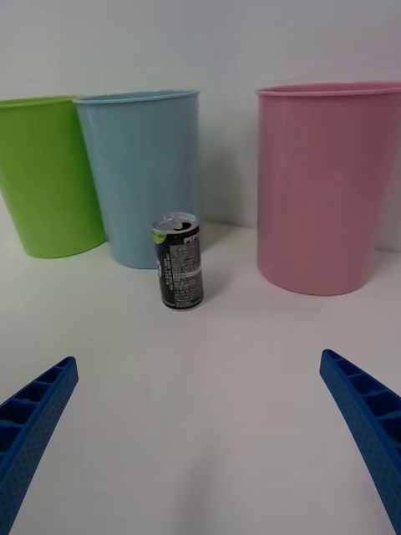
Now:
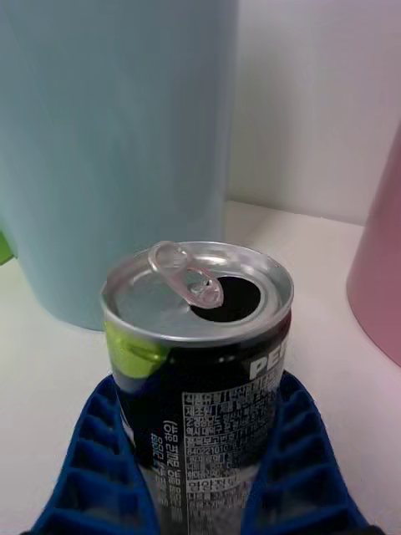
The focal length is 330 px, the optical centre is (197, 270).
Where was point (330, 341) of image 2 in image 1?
[242, 273]
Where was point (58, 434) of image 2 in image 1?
[124, 295]
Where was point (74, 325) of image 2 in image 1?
[130, 267]
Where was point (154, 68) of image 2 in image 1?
[167, 165]
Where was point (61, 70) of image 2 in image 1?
[139, 167]
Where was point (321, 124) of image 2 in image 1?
[254, 182]
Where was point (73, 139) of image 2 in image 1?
[140, 186]
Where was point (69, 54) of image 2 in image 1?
[142, 163]
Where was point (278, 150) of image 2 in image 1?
[236, 195]
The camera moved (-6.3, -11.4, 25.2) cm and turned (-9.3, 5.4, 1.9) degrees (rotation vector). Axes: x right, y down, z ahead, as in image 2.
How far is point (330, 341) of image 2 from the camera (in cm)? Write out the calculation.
Same point in image 1: (242, 273)
Lens distortion: small
Corrected for the turn = (242, 273) rotated by (9.3, -5.4, -1.9) degrees = (210, 218)
Disparity in y = 218 − 341 = -123 px
Pixels from centre = 218 − 270 = -52 px
Depth = (focal length × move down − pixels from centre × move ahead) ÷ disparity = (330 × (-11.4) − (-52) × 25.2) ÷ (-123) = (-3762 − (-1310.4)) ÷ (-123) = -2451.6 ÷ (-123) = 19.9 cm
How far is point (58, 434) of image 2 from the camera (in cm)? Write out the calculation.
Same point in image 1: (124, 295)
Lens distortion: small
Corrected for the turn = (124, 295) rotated by (9.3, -5.4, -1.9) degrees = (90, 244)
Disparity in y = 244 − 434 = -190 px
Pixels from centre = 244 − 270 = -26 px
Depth = (focal length × move down − pixels from centre × move ahead) ÷ disparity = (330 × (-11.4) − (-26) × 25.2) ÷ (-190) = (-3762 − (-655.2)) ÷ (-190) = -3106.8 ÷ (-190) = 16.4 cm
